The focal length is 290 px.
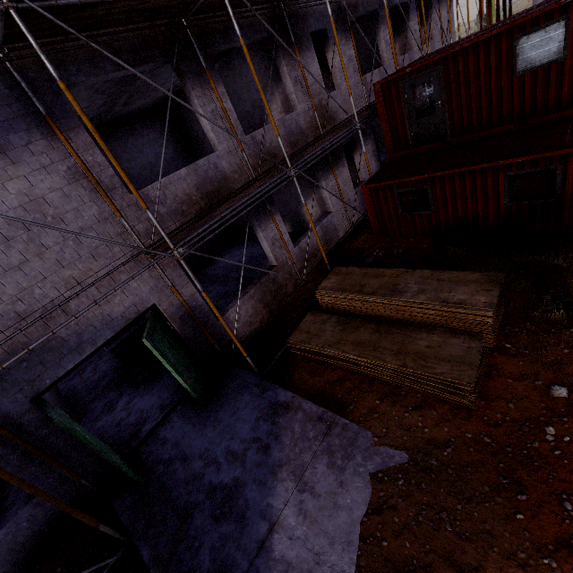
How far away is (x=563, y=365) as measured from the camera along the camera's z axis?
5309 millimetres

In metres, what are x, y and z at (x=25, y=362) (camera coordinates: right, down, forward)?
(-5.01, 1.45, 5.50)

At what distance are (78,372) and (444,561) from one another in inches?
525

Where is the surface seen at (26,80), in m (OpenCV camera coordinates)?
(-4.72, -3.75, 5.20)

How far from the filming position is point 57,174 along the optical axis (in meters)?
5.62

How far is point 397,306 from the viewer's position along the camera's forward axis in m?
6.80

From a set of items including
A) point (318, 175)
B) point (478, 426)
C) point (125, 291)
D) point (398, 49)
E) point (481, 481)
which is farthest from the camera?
point (398, 49)

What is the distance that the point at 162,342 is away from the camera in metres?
6.66

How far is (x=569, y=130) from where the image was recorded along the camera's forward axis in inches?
281

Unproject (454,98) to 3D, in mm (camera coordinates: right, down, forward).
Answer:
(5246, -5861, 8953)

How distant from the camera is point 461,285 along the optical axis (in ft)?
20.6

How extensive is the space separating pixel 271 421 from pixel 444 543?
3.63 m

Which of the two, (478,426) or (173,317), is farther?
(173,317)

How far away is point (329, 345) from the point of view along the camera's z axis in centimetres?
706

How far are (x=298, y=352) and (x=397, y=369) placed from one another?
2.71 m

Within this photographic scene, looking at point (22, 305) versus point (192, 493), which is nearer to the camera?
point (22, 305)

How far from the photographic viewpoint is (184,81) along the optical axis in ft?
24.1

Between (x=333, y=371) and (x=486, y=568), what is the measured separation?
13.3ft

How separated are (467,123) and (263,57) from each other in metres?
7.33

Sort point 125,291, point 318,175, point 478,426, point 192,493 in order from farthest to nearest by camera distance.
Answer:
point 318,175 → point 125,291 → point 192,493 → point 478,426

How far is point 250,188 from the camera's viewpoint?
25.7 ft

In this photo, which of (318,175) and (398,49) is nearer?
(318,175)

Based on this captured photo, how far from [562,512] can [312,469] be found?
12.0 ft
